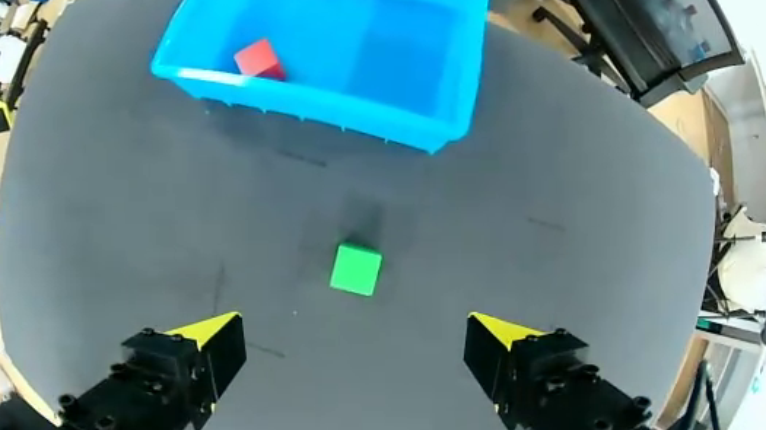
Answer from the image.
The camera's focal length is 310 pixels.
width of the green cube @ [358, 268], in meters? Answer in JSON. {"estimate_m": 0.031}
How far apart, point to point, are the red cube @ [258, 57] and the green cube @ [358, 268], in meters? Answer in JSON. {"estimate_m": 0.175}
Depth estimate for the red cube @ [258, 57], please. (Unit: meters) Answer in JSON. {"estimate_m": 0.206}
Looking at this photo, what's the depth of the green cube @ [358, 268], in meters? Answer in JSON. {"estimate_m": 0.205}
